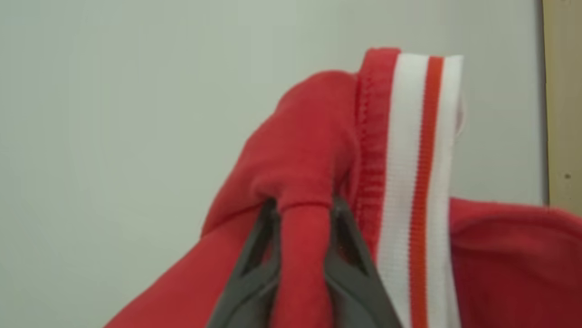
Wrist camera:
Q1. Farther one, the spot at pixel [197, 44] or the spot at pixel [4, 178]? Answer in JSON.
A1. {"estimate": "spot at pixel [197, 44]"}

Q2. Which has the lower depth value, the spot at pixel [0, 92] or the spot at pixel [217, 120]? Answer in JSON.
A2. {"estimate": "spot at pixel [0, 92]"}

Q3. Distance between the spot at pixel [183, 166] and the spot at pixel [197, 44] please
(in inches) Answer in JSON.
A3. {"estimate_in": 5.1}

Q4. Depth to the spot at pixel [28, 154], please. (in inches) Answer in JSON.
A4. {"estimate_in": 16.1}

